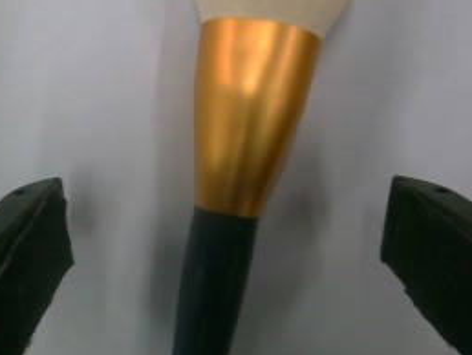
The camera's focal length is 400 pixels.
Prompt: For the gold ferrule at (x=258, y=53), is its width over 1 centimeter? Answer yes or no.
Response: yes

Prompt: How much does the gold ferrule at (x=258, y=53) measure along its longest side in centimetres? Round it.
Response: 4 centimeters

